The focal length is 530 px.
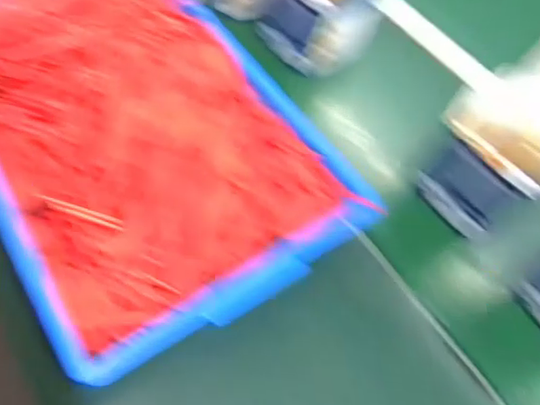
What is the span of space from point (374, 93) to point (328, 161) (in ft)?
0.922

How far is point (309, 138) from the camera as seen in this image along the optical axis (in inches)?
20.62

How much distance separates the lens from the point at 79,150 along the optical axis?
43.3 cm

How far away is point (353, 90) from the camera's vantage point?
2.555 feet

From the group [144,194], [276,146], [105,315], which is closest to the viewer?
[105,315]

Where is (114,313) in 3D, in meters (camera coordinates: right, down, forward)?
(-0.119, 0.083, 0.409)

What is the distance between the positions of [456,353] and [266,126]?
9.43 inches

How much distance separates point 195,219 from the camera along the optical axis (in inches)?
17.96

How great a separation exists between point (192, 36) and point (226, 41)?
39mm

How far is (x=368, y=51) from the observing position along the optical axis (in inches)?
29.35

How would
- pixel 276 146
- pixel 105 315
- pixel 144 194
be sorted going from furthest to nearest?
1. pixel 276 146
2. pixel 144 194
3. pixel 105 315

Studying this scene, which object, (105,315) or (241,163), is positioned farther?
(241,163)

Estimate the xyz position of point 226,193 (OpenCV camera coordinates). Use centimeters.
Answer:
(-3.9, -0.9, 46.4)

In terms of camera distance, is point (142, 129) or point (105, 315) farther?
point (142, 129)

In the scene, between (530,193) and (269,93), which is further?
(269,93)

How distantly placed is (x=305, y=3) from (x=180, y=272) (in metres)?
0.312

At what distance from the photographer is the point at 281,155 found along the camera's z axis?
0.513m

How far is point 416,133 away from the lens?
734mm

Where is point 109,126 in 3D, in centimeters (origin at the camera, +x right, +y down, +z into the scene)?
(-14.2, -6.6, 45.1)

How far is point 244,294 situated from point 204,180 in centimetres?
10.2

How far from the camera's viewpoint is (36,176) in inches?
16.40

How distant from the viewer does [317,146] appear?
1.705ft

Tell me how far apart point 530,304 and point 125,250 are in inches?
13.70
